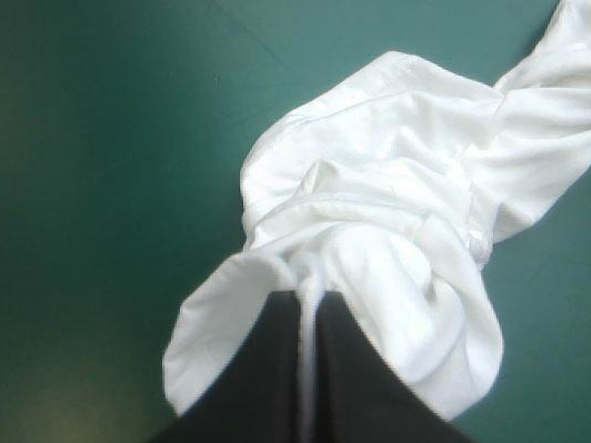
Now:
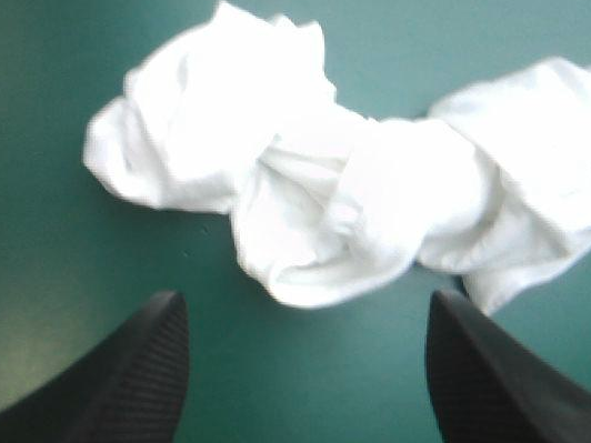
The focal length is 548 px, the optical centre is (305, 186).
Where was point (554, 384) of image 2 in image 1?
on the gripper
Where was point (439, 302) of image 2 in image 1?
on the gripper
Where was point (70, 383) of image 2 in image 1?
on the gripper
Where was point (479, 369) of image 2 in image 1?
on the gripper
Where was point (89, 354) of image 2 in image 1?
on the gripper
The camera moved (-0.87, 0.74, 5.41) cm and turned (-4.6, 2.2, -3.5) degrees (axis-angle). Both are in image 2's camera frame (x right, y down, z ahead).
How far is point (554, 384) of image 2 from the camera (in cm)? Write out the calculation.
In image 1: it moves with the camera, so can't triangulate
Depth by eye ≈ 8.1 cm
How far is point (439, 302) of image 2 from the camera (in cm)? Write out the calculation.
In image 1: it moves with the camera, so can't triangulate
Depth by eye ≈ 11.0 cm
